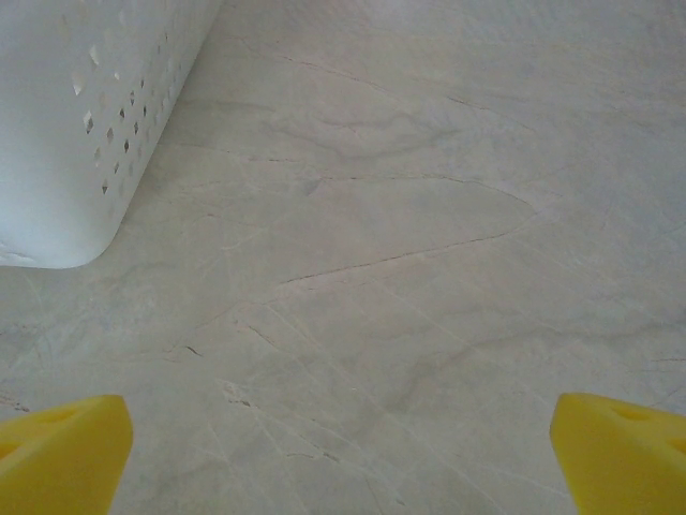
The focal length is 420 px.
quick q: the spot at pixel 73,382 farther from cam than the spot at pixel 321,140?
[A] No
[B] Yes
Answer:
[A]
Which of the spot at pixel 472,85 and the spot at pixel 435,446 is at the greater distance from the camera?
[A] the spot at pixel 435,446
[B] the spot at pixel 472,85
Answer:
[B]
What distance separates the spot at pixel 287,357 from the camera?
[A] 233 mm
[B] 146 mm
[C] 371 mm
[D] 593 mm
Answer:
[B]
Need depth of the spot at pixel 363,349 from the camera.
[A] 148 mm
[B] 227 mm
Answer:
[A]
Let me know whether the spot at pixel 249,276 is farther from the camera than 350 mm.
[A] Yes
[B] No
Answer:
[B]
